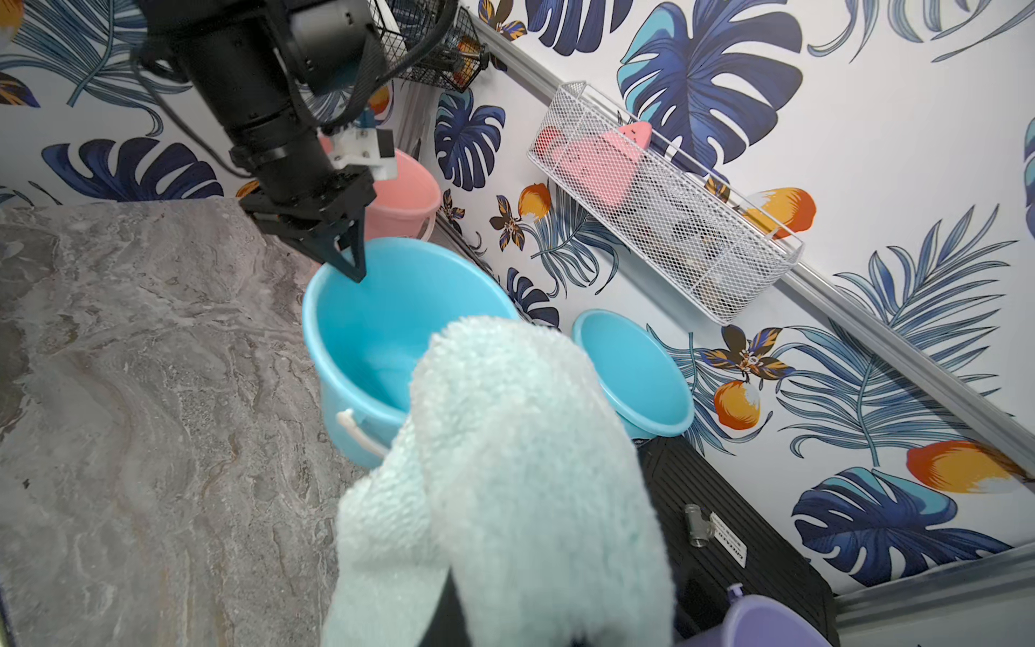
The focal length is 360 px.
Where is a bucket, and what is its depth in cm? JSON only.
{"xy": [644, 387], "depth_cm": 61.1}
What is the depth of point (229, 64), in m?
0.229
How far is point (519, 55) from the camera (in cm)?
66.1
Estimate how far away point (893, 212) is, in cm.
43.7
